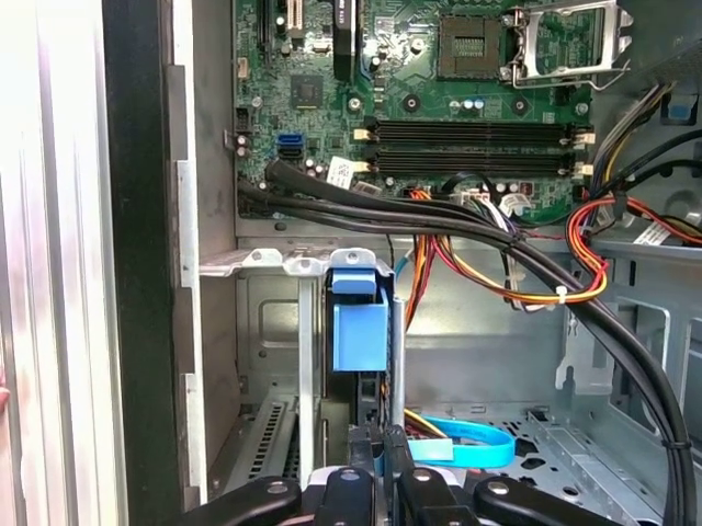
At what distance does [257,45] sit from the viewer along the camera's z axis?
11.32 inches

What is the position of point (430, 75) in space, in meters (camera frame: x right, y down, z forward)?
(0.054, -0.131, 0.293)

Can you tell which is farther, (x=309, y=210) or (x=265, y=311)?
(x=265, y=311)

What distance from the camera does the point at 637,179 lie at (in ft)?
1.012

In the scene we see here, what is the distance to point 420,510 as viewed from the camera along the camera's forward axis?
0.092m

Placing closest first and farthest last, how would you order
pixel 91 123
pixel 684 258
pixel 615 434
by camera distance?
1. pixel 684 258
2. pixel 615 434
3. pixel 91 123

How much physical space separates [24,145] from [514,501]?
373 millimetres

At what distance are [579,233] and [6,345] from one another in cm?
42.5

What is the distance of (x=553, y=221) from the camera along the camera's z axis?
293 millimetres

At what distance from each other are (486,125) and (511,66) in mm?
44

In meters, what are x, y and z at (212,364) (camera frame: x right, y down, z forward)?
(-0.081, 0.056, 0.252)

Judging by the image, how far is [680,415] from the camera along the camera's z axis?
201 mm

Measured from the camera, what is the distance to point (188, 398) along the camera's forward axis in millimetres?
159

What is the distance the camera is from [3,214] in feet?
1.030

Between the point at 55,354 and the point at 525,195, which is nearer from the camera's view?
the point at 525,195

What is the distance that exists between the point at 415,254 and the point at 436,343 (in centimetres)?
10.9

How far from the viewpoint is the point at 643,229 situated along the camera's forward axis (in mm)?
276

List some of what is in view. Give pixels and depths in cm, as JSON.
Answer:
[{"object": "disk", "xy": [360, 330], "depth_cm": 16.8}]
